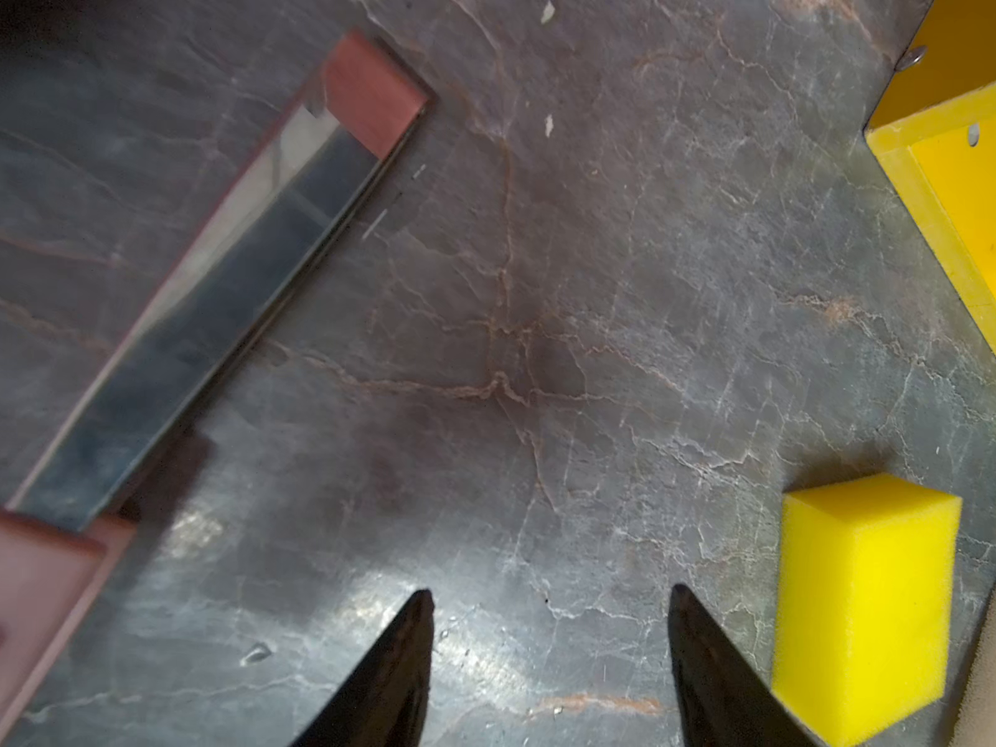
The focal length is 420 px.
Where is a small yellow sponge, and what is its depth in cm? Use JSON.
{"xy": [873, 530], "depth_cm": 15.4}
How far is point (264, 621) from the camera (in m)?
0.107
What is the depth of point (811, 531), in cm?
16.4
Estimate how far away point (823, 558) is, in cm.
16.0
